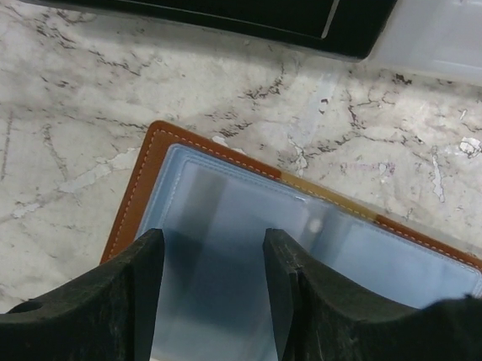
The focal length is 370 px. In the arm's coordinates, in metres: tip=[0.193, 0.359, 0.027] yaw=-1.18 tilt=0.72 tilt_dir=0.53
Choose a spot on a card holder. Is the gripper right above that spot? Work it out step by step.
Card holder: at (206, 193)
Going straight down, the gripper lands at: (217, 232)
Offset right in the picture ≈ -0.004 m
Offset up in the picture ≈ 0.017 m
Picture right, in the arm's axes = (cos(yaw), sin(yaw)) = (cos(-1.18), sin(-1.18)) = (0.381, -0.925)
Picture up, in the arm's axes = (-sin(yaw), cos(yaw)) = (0.925, 0.381)
Move = offset right · picture right + offset up · picture up = -0.004 · (0.381, -0.925) + 0.017 · (0.925, 0.381) = (0.014, 0.010) m
Target = tip + move = (0.193, 0.359) + (0.014, 0.010) = (0.207, 0.369) m
Distance to move = √(0.014² + 0.010²) = 0.017 m
Lined up (within 0.02 m)? 0.017 < 0.02, so yes
